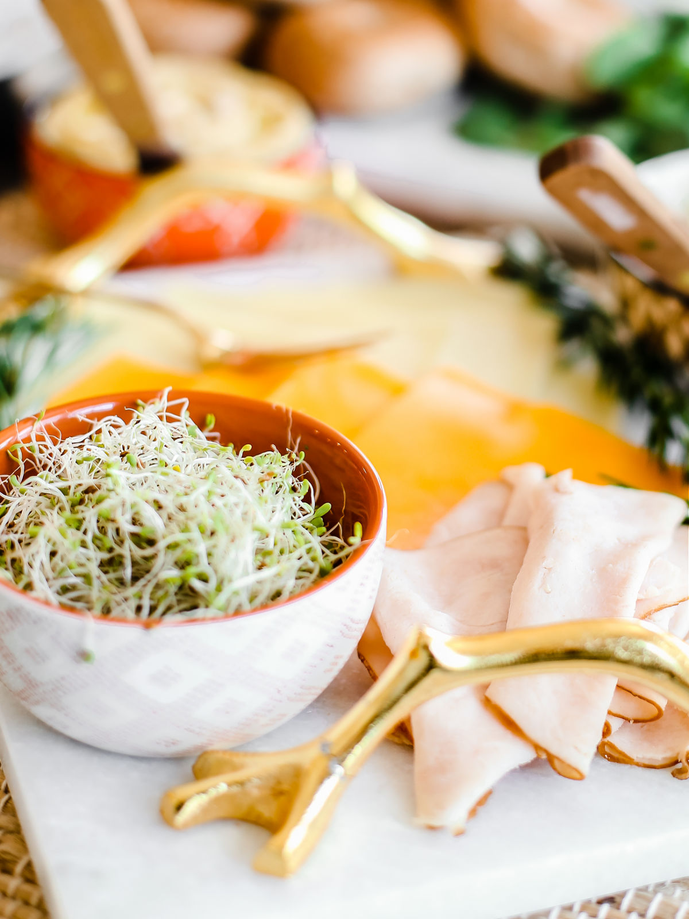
<question>Give an estimate of the distance between the folded deli meat slice at (457, 714) and the small orange bowl at (174, 242). Use centimetres. No need to be exact.</question>
<answer>30</answer>
<question>How far does the small orange bowl at (174, 242) lie from the point of view of this shot? Use centimetres. No need to be exact.</question>
<answer>59</answer>
<question>Range to the folded deli meat slice at (457, 714)? Use centimetres. No need to be exact.</question>
<answer>35</answer>
<question>Need the small orange bowl at (174, 242)'s length. Use centimetres. No need to be exact.</question>
<answer>11</answer>
